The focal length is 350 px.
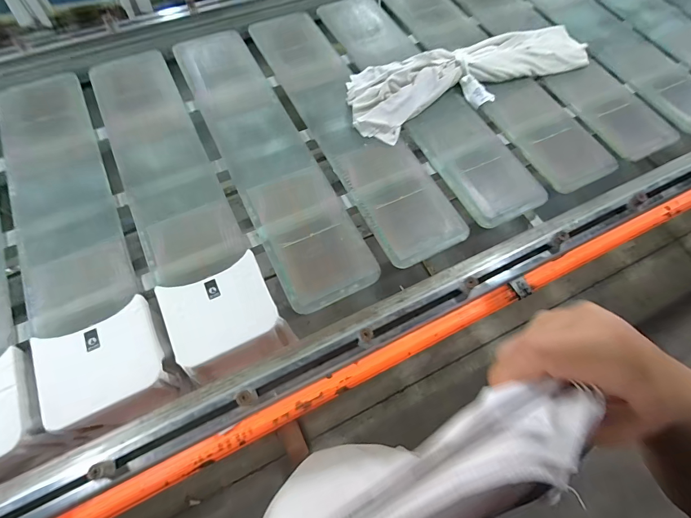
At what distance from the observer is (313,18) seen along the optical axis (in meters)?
1.118

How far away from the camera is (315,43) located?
1.023 meters

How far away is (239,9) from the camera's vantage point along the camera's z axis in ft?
3.512

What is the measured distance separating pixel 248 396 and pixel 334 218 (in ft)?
1.316

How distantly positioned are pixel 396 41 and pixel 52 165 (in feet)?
3.165

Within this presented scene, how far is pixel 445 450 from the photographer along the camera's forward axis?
0.536 feet

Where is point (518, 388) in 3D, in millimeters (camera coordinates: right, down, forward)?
(90, 67, 181)

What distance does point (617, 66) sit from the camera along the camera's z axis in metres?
1.077

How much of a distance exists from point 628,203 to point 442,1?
2.953 feet

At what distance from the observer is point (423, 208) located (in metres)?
0.807

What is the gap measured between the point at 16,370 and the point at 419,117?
100.8 centimetres

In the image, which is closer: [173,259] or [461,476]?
[461,476]

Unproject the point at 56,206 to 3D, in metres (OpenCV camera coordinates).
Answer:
(-0.650, -0.117, 0.784)

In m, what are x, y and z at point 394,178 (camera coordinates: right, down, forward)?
(0.118, -0.192, 0.833)

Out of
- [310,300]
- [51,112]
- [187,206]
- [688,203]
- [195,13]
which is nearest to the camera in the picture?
[310,300]

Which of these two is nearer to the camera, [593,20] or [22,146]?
[22,146]

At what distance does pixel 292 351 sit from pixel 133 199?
1.675 ft

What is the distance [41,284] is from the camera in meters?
0.695

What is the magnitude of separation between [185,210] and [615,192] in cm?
104.9

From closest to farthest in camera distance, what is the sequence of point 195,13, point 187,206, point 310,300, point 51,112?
point 310,300
point 187,206
point 51,112
point 195,13

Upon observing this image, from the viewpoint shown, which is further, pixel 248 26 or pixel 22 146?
pixel 248 26

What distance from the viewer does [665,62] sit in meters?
1.097

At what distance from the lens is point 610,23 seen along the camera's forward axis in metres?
1.115
